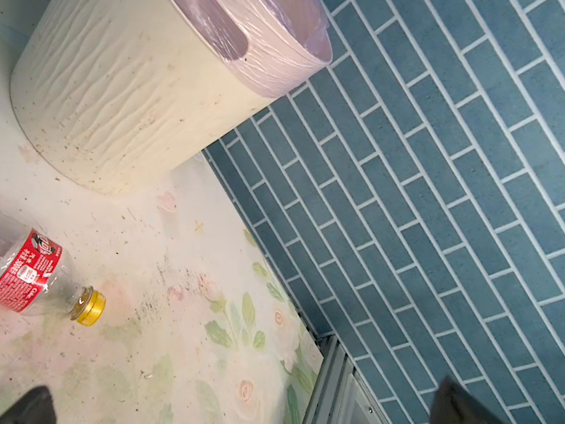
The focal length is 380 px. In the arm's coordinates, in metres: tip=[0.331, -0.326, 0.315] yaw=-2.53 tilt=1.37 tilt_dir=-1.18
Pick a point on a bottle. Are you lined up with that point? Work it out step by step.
Bottle: at (21, 270)
Where the gripper would land if it went straight down: below the picture
Offset right in the picture ≈ 0.003 m
Offset up in the picture ≈ 0.147 m
Picture right, in the arm's axes = (cos(yaw), sin(yaw)) = (cos(-2.53), sin(-2.53)) = (-0.819, -0.574)
Picture up, in the arm's axes = (-sin(yaw), cos(yaw)) = (0.574, -0.819)
Move = offset right × picture right + offset up × picture up = 0.003 × (-0.819, -0.574) + 0.147 × (0.574, -0.819) = (0.082, -0.122) m
Goal = tip + move = (0.331, -0.326) + (0.082, -0.122) = (0.413, -0.448) m
Length of the move = √(0.082² + (-0.122)²) = 0.147 m
Lined up (within 0.02 m)? 0.147 ≥ 0.02, so no
